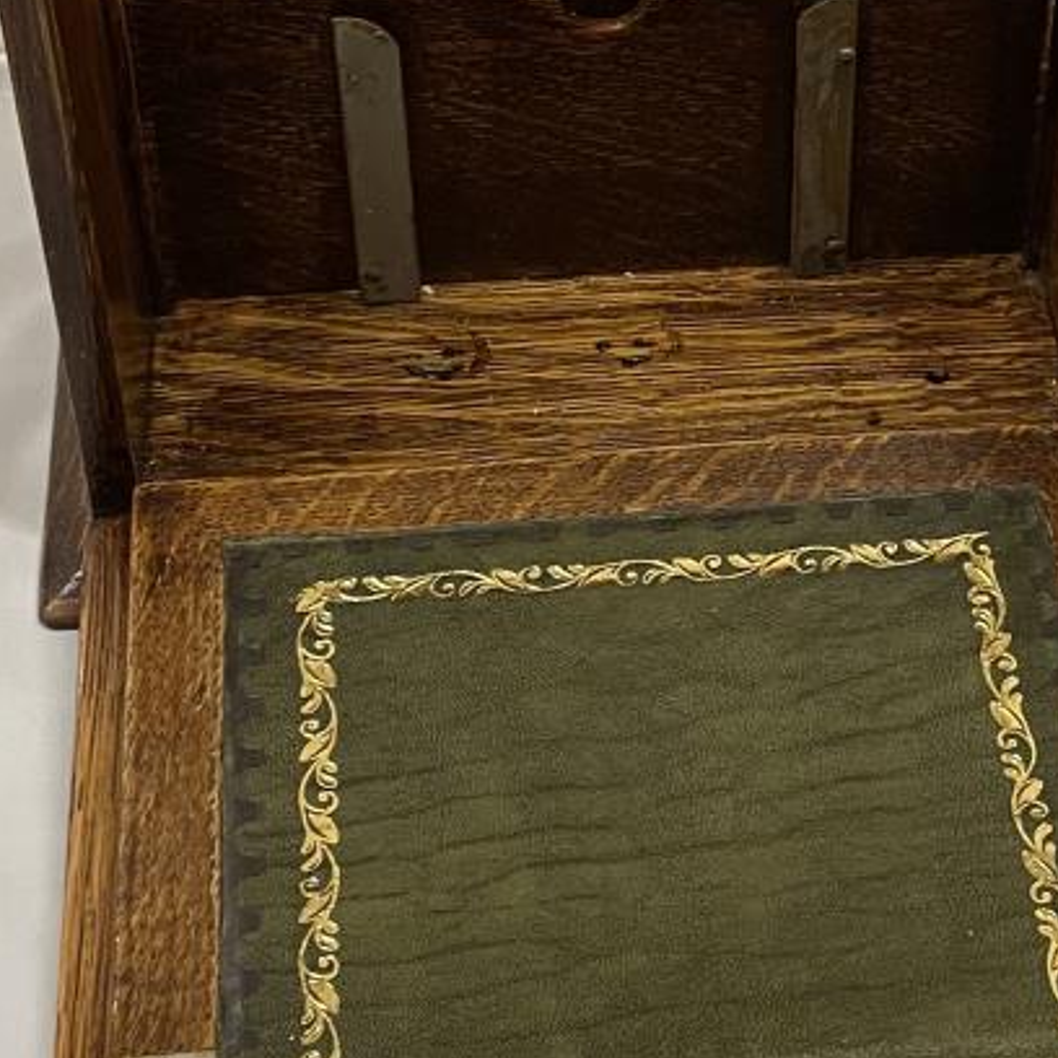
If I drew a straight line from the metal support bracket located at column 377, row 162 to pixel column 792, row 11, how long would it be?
111 mm.
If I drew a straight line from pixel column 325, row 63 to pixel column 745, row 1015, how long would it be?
267 mm.
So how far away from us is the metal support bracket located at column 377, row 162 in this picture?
1062 mm.
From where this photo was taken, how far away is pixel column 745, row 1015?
930 mm.
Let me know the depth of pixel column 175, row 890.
948 mm.
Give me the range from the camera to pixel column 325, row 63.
1041 mm.
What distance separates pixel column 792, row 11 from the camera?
1062 mm.
